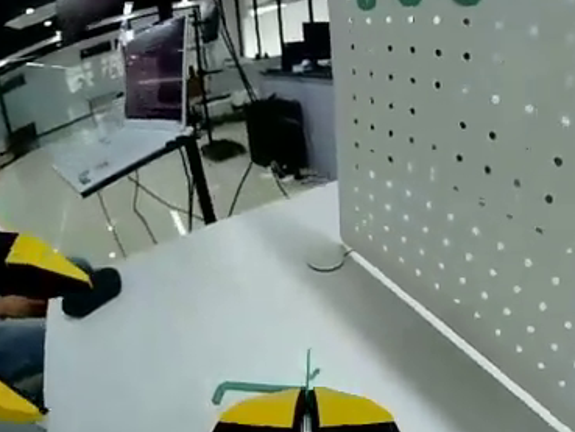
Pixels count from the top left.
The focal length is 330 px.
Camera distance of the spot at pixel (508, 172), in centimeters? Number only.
18.6
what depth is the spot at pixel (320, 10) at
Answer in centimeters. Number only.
403.3
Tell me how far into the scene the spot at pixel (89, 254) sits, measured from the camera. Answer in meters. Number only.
2.067
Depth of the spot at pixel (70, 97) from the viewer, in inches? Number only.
195.1
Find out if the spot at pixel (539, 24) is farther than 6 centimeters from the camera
Yes
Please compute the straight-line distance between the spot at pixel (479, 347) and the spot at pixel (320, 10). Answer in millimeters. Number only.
4880
